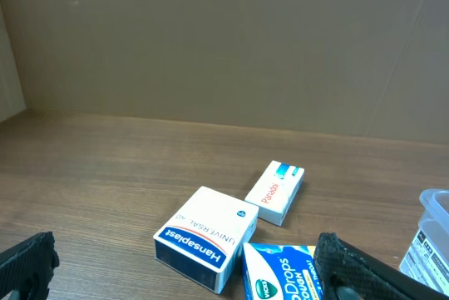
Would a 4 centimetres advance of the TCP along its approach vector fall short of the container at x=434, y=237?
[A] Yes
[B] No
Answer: [A] Yes
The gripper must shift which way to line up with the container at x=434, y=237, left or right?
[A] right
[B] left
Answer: [A] right
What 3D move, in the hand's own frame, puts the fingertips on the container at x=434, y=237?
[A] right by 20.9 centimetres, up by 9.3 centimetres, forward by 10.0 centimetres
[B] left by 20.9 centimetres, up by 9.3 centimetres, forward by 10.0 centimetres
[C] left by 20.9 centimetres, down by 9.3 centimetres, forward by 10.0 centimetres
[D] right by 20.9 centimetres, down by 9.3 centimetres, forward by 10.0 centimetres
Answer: [D] right by 20.9 centimetres, down by 9.3 centimetres, forward by 10.0 centimetres
